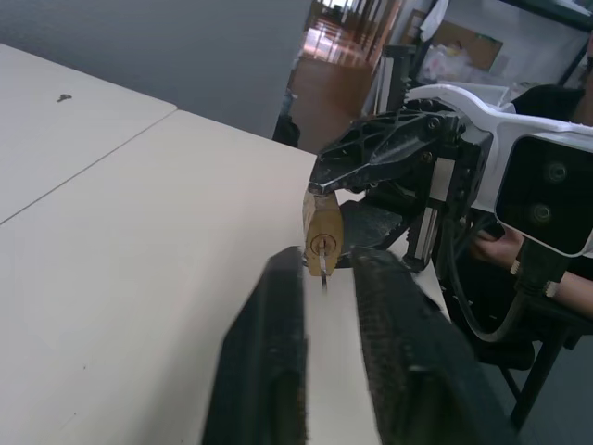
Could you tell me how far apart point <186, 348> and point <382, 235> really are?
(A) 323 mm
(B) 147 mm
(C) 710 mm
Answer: (B) 147 mm
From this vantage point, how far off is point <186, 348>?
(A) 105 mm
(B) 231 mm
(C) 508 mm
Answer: (B) 231 mm
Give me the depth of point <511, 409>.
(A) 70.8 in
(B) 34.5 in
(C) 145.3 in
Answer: (B) 34.5 in
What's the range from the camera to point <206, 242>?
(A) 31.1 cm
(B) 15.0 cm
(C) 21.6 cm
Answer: (A) 31.1 cm
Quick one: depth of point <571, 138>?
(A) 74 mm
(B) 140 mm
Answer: (B) 140 mm
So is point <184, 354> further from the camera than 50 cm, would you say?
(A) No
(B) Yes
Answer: (A) No
